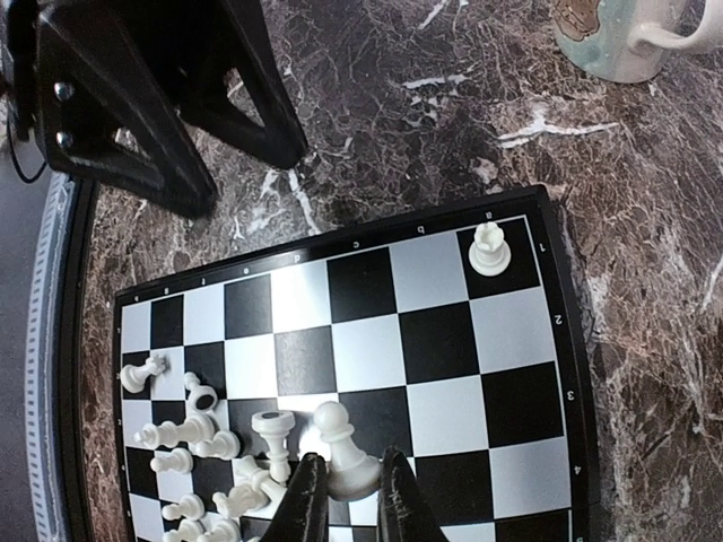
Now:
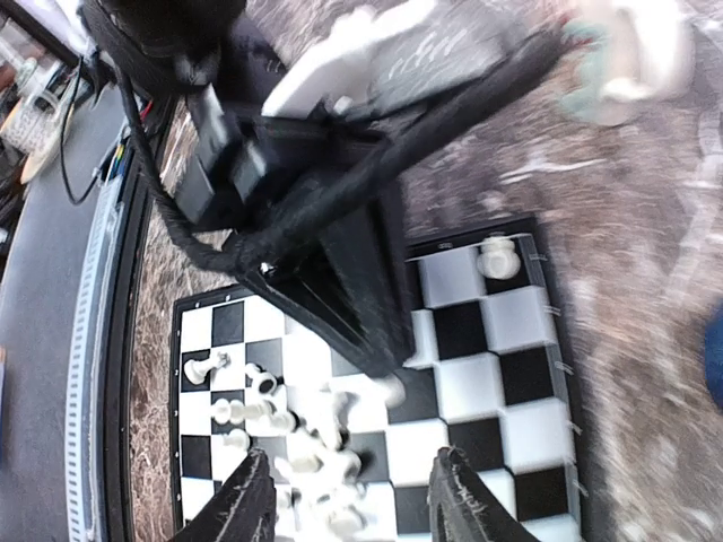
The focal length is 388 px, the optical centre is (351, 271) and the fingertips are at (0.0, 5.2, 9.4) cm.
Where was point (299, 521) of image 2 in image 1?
out of view
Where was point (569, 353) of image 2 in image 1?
[581, 374]
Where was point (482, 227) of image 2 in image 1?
[471, 206]
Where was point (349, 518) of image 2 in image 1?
out of view
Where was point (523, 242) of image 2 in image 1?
[524, 227]
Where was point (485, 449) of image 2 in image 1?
[464, 491]
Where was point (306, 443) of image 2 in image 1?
[252, 473]
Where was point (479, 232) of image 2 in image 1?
[466, 212]
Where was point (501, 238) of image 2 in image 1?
[494, 221]
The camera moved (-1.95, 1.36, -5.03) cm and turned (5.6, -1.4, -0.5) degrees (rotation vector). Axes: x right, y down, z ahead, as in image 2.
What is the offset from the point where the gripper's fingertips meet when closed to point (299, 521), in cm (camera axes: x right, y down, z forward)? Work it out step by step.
Same point in image 1: out of view, so can't triangulate
Depth by eye ≈ 19.7 cm
Right of the camera ≈ -3.0 cm
Down from the camera ≈ 14.8 cm
From the fingertips = (right, down, depth) - fingertips = (-3.0, 14.8, 19.7) - (0.0, 5.2, 9.4) = (-3.0, 9.6, 10.3) cm
Between the fingers? no
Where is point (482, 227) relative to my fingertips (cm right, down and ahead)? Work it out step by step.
Same point in image 1: (471, 206)
Lens distortion: small
With the camera's turn undone = (471, 206) rotated by (-5.6, 1.4, 0.5) degrees = (480, 245)
Parallax in y = 245 - 227 = 18 px
Pixels from centre = 245 - 271 = -26 px
Depth = (focal length × move down - pixels from centre × move ahead) / parallax = (388 × 1.36 - (-26) × (-5.03)) / 18 = (527.68 - 130.78) / 18 = 396.9 / 18 = 22.0 cm
Right of the camera ≈ 7.9 cm
Down from the camera ≈ -2.6 cm
From the fingertips = (right, down, depth) - fingertips = (7.9, -2.6, 22.0) - (0.0, 5.2, 9.4) = (7.9, -7.8, 12.6) cm
Between the fingers? no
